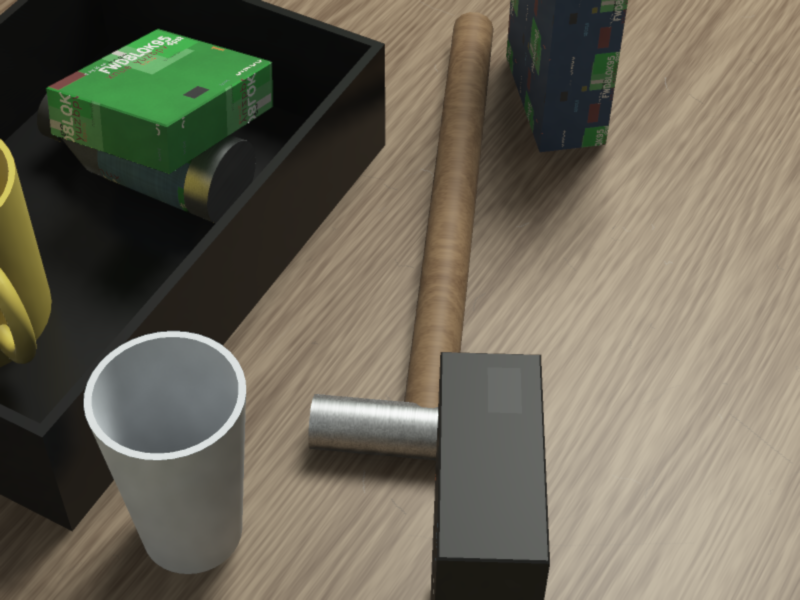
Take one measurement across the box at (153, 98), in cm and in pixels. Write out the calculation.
Physical span ≈ 9.3 cm
Edge pixels: (72, 75), (244, 124)
Span in the image = sqrt((244 - 72)^2 + (124 - 75)^2) = 179 px
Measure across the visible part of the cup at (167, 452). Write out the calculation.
Physical span ≈ 5.9 cm
Edge pixels: (102, 452), (243, 452)
Span in the image = 243 - 102 = 141 px
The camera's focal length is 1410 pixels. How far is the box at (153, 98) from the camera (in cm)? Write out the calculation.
Depth = focal length * physical span / span in the image = 1410 * 9.3 / 179 = 73.3 cm
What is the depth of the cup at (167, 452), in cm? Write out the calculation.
Depth = focal length * physical span / span in the image = 1410 * 5.9 / 141 = 59.0 cm
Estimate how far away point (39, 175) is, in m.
0.81
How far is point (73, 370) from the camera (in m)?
0.71
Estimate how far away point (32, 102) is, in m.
0.83
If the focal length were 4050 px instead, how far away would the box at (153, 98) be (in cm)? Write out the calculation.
Depth = focal length * physical span / span in the image = 4050 * 9.3 / 179 = 210.4 cm
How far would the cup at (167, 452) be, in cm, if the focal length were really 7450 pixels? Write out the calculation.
Depth = focal length * physical span / span in the image = 7450 * 5.9 / 141 = 311.7 cm
